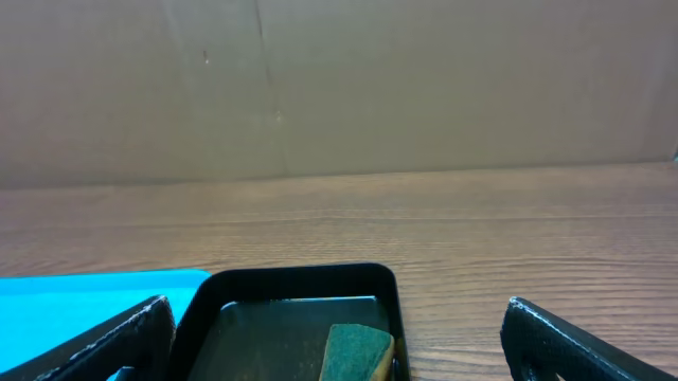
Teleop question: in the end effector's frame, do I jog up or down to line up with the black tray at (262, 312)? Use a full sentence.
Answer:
In the gripper's own frame, pointing straight at the black tray at (262, 312) requires the gripper to move down.
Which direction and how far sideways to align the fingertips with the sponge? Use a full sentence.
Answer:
The horizontal offset in the image from the tool tip to the sponge is 0.017 meters to the right.
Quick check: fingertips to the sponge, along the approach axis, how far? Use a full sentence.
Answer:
For the fingertips to be even with the sponge, the arm must advance 0.115 meters.
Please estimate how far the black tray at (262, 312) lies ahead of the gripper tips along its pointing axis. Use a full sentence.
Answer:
Measured along the approach axis, the fingertips are short of the black tray at (262, 312) by 0.188 meters.
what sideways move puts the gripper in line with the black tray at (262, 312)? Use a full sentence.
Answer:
The left/right gap between the gripper fingers and the black tray at (262, 312) measures 0.075 meters to the left.
